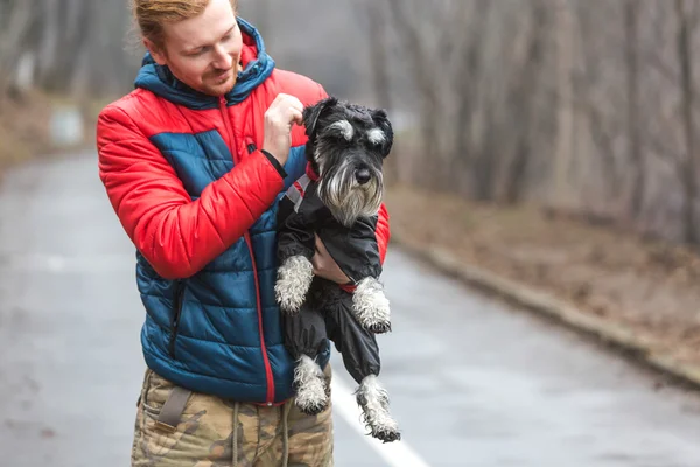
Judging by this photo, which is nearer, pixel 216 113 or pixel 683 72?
pixel 216 113

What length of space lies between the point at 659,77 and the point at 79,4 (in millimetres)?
51655

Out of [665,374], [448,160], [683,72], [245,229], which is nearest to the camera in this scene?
[245,229]

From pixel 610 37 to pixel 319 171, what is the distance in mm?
19609

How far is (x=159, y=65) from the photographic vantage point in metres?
3.63

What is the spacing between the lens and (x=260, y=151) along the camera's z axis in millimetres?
3461

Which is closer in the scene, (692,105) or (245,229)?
(245,229)

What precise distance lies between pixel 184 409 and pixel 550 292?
37.6 ft

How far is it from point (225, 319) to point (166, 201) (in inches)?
15.7

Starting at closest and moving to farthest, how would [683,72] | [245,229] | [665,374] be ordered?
[245,229] → [665,374] → [683,72]

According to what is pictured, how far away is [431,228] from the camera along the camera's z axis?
67.3ft

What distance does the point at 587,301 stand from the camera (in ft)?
46.4

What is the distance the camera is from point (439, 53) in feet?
82.9

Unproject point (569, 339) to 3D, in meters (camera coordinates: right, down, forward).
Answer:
(2.11, 1.01, 12.17)

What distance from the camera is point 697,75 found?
17.2 metres

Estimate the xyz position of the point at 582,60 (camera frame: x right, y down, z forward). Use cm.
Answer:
(435, -324, 2370)

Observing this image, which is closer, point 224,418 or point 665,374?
point 224,418

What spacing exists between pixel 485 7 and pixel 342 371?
1431cm

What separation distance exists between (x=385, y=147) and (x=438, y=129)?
72.0 ft

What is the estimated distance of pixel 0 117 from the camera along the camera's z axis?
42469 millimetres

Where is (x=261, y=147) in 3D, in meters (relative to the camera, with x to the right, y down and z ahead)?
(-0.24, -0.24, 3.50)

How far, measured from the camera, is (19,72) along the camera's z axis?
183 ft

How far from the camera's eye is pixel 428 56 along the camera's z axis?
82.9ft
